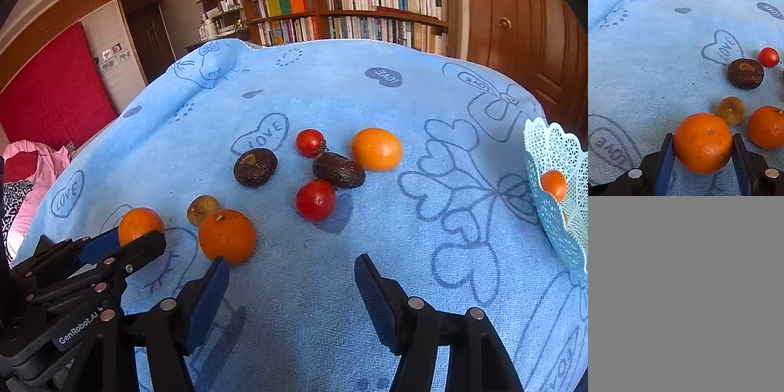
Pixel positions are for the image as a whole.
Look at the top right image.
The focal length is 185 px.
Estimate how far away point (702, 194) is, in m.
0.12
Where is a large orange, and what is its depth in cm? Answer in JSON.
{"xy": [703, 142], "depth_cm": 10.5}
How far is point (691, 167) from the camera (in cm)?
10.7
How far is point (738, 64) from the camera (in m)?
0.20
